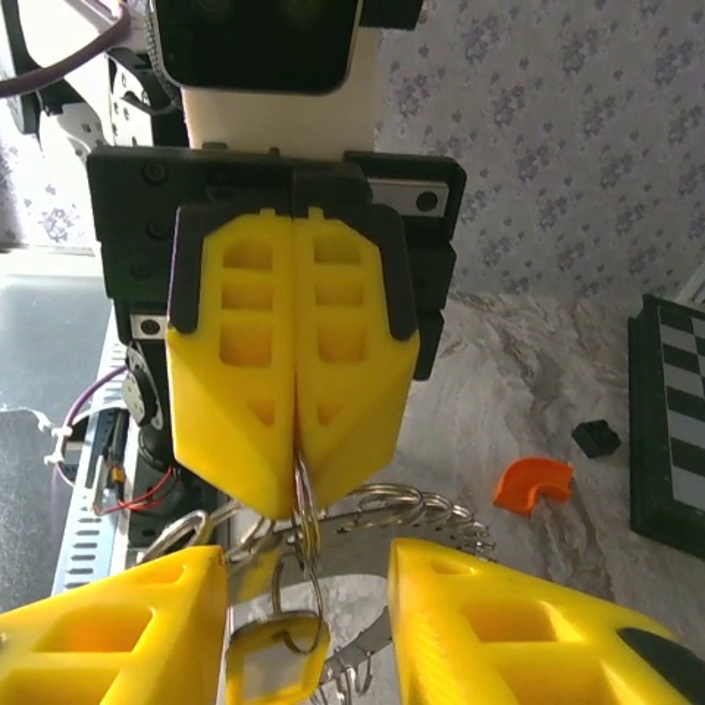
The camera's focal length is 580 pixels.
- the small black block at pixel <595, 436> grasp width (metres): 0.038
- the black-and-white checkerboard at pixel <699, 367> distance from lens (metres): 0.644
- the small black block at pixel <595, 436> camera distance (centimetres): 57.7
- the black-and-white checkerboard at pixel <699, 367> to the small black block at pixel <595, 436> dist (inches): 7.1
